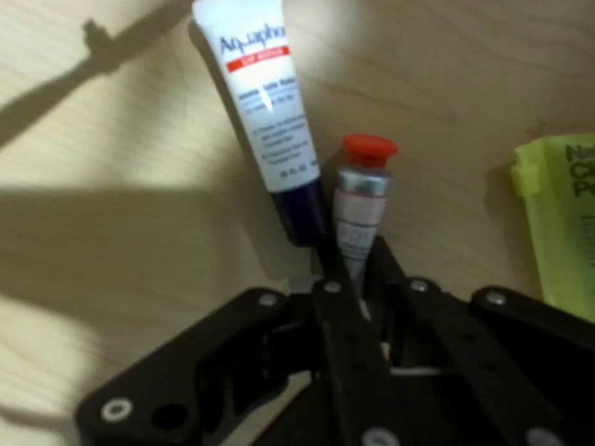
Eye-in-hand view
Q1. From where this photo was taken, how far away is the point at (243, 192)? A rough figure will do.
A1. roughly 17 centimetres

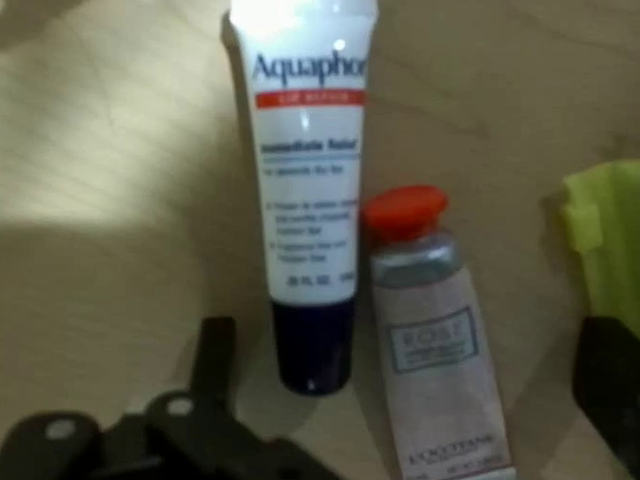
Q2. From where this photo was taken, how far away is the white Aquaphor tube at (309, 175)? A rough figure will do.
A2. roughly 14 centimetres

